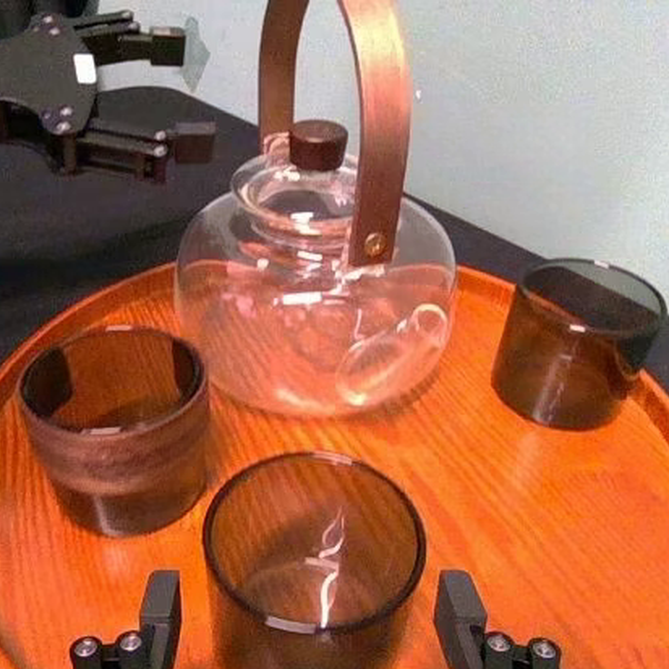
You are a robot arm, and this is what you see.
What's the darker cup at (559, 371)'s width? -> The darker cup at (559, 371): about 63 millimeters.
